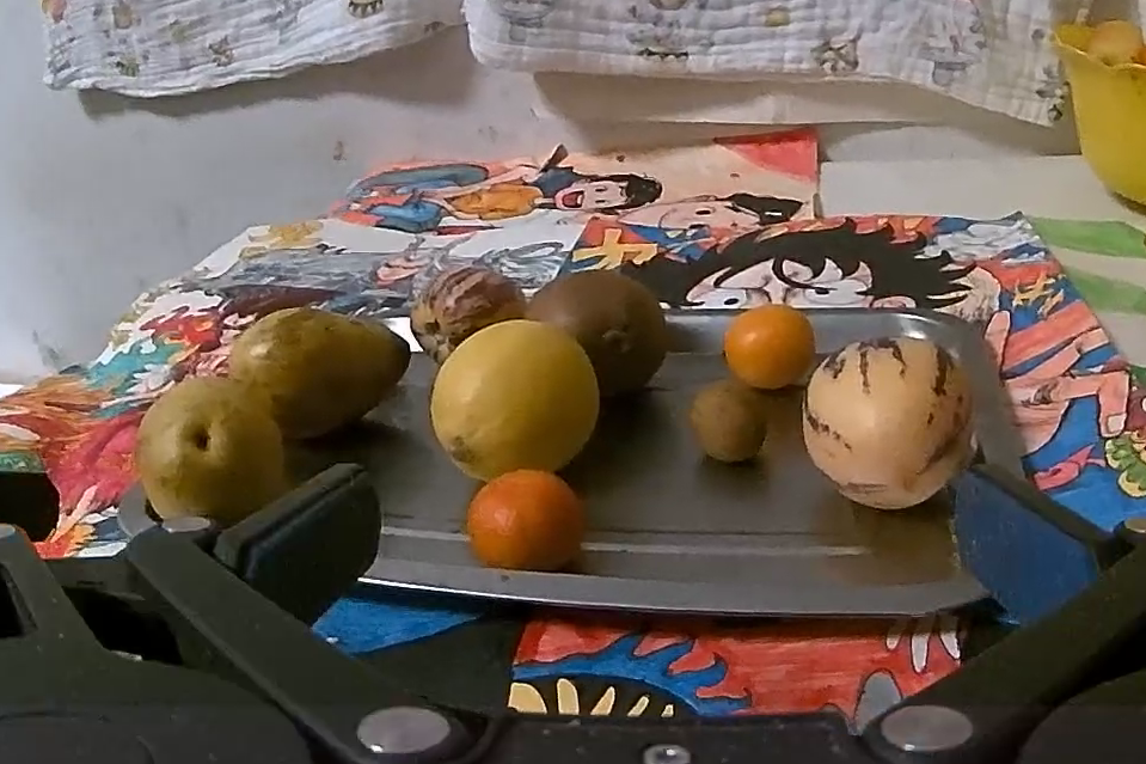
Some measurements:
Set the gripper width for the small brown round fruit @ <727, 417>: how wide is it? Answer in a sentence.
The real width of the small brown round fruit @ <727, 417> is roughly 2.5 cm.

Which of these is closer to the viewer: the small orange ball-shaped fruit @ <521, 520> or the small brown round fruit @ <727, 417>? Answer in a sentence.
Of the two, the small orange ball-shaped fruit @ <521, 520> and the small brown round fruit @ <727, 417>, the one nearest the camera is the small orange ball-shaped fruit.

